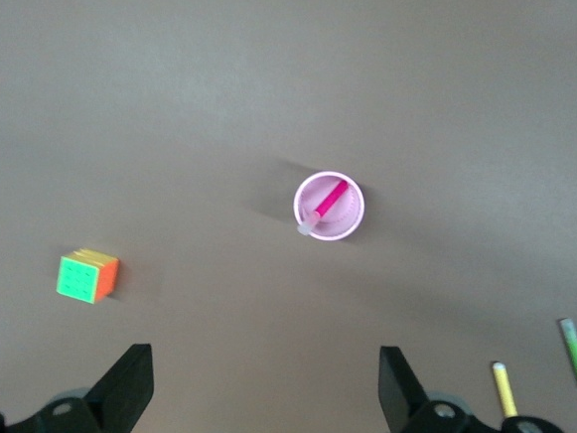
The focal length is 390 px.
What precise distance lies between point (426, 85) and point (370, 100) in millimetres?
82

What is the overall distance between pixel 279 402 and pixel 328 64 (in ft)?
1.834

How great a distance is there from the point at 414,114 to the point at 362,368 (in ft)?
1.360

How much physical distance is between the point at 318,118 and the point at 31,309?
59.8 centimetres

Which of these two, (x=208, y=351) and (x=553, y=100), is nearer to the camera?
(x=553, y=100)

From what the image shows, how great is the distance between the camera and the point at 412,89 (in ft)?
1.845

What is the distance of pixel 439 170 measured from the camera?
1.890ft

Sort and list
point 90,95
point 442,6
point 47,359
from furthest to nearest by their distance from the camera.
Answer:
point 47,359 → point 90,95 → point 442,6

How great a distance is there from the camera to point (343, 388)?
643 mm

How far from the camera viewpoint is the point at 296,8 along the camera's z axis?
0.561 meters

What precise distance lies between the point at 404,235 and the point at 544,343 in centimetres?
28.4

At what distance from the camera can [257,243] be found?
0.619 meters

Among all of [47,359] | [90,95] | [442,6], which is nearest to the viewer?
[442,6]

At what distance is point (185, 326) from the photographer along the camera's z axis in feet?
2.142

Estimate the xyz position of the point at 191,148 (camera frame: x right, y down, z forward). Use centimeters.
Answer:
(-15.2, -10.6, 60.6)

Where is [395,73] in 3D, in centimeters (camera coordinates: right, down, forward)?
(15.6, -20.7, 56.2)

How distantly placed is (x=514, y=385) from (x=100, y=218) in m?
0.734

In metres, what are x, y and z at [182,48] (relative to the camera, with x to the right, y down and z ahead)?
(-0.160, -0.254, 0.584)

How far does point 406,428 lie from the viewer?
9.8 cm

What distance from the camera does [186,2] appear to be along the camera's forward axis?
57.4 centimetres

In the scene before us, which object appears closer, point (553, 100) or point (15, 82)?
point (553, 100)

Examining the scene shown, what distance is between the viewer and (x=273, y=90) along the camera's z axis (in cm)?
58.1

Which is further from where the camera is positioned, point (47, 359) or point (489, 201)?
point (47, 359)
